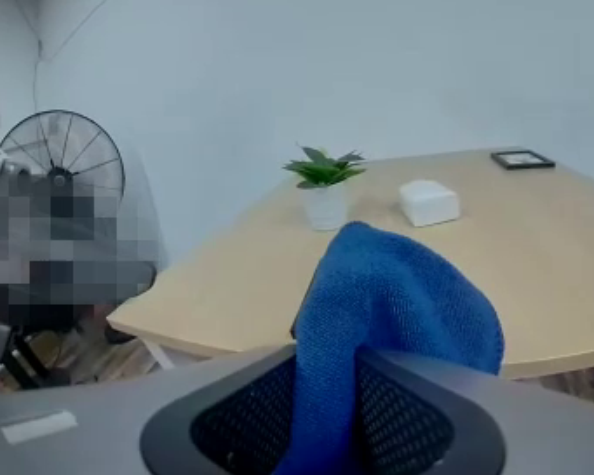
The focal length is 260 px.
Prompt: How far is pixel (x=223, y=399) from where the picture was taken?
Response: ~2.6 inches

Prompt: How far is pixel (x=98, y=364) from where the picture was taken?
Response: ~59.5 inches

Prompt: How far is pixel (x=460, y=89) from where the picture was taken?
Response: ~32.6 inches

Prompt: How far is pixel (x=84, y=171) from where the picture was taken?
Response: ~65.2 inches

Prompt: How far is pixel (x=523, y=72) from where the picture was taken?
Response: ~27.3 inches

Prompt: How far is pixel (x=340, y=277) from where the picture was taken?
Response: ~4.2 inches

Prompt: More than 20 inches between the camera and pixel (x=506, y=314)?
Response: no

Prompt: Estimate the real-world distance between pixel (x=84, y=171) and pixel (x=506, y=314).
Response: ~93.0 inches

